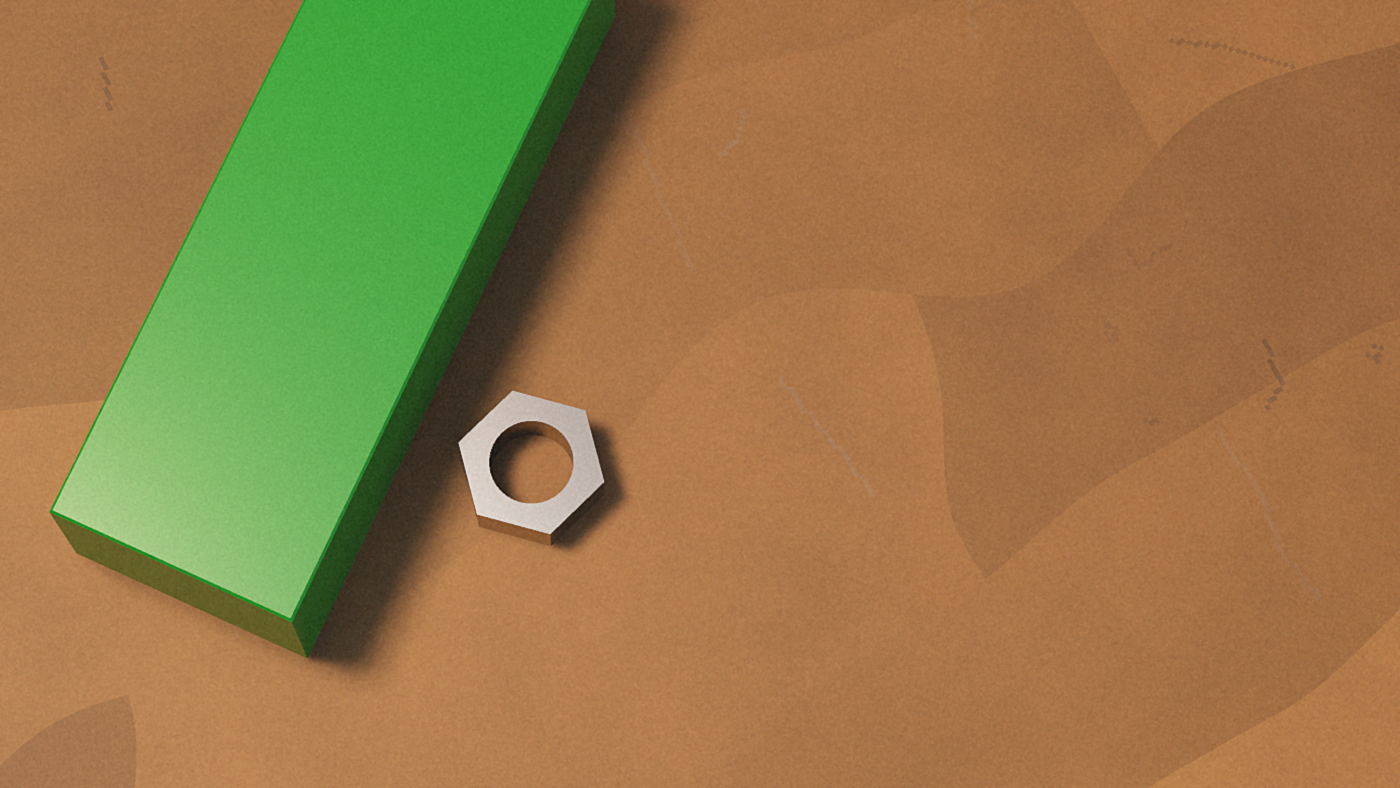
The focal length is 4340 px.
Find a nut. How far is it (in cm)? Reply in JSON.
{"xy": [524, 422], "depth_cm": 63.9}
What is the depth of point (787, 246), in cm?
65.5
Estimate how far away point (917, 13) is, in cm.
66.4
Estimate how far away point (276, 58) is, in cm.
62.5
